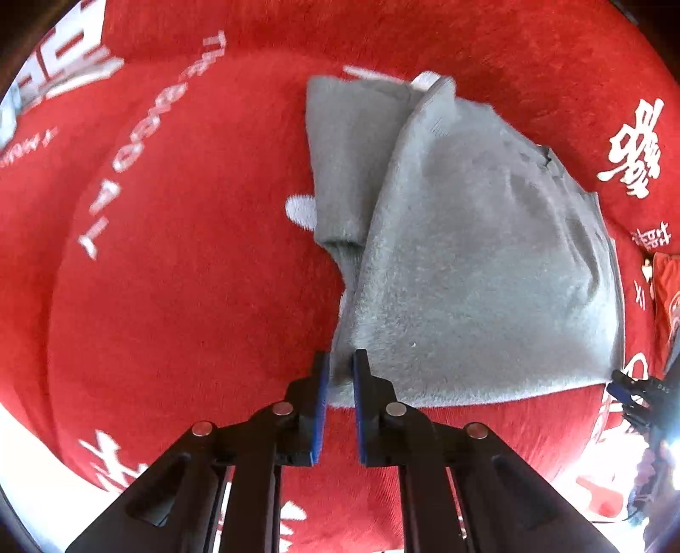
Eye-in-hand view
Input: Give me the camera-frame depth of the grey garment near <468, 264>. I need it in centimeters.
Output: ~14.7 cm
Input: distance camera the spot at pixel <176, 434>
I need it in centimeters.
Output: ~12.0 cm
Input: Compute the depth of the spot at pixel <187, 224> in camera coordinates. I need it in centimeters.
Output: ~13.9 cm
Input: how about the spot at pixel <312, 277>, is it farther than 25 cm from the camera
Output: No
